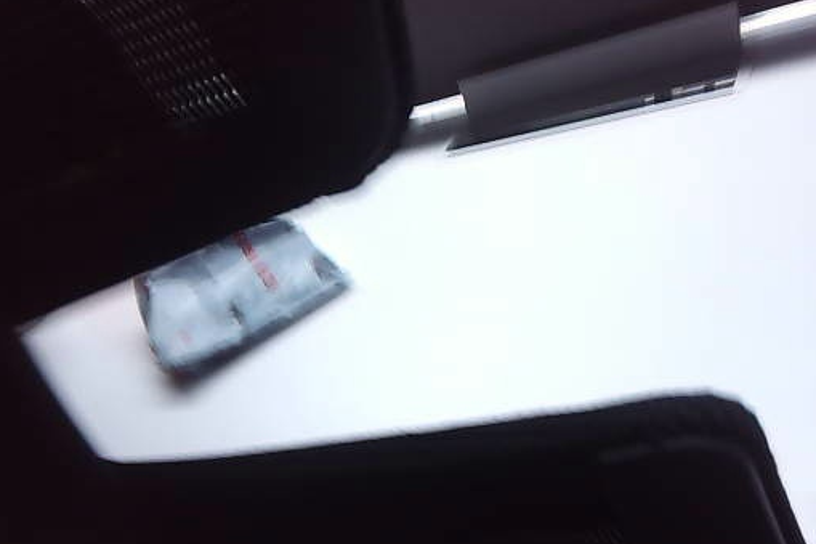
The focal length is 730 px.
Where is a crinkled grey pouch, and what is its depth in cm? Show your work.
Location: (249, 284)
Endpoints: (148, 332), (322, 254)
Span in the image = √((322 − 148)² + (332 − 254)²) = 191 px
True span ≈ 21.8 cm
Distance = focal length × true span / span in the image = 730 × 21.8 / 191 = 83.3 cm
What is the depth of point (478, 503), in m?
0.189
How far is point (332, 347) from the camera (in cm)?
73.5
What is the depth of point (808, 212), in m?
0.587
